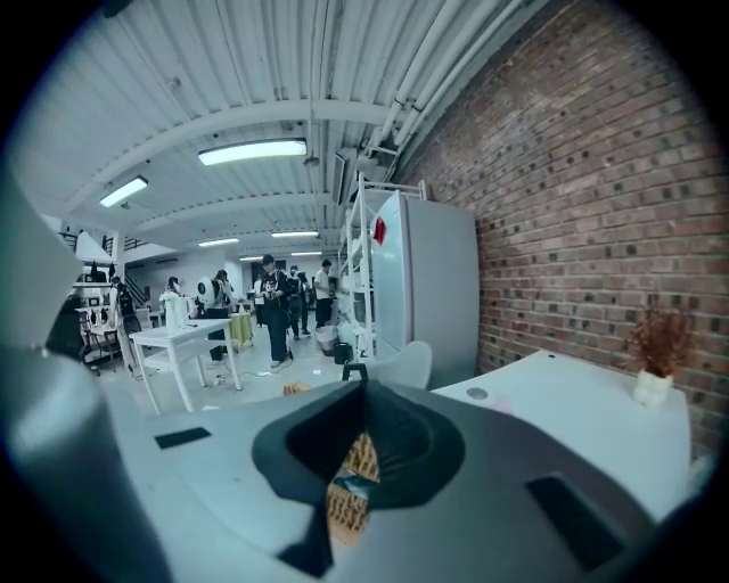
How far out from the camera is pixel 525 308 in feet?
2.41

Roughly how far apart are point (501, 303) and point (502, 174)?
79.3 centimetres

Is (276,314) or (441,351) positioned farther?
(276,314)

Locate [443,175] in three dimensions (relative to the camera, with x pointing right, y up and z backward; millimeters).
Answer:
(703, 1054, -1283)

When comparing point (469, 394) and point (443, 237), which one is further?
point (443, 237)

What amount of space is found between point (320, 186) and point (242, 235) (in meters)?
3.30

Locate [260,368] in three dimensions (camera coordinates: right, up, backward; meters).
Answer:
(-1.485, -1.057, -2.135)

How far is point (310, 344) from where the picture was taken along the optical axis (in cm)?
321.2

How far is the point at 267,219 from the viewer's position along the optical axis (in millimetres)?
4017

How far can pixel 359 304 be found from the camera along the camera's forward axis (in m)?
2.15

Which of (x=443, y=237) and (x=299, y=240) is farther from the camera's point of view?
(x=299, y=240)

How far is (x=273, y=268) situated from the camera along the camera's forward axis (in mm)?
2516

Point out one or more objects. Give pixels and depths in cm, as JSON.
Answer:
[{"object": "fridge", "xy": [439, 284], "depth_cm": 90.0}]

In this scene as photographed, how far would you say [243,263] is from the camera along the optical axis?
494.6cm

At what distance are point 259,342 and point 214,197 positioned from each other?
316.1cm

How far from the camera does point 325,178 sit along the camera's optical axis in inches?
106.58

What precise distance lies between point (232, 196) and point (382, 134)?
311.5 centimetres

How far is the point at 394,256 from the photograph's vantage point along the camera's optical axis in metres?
0.92
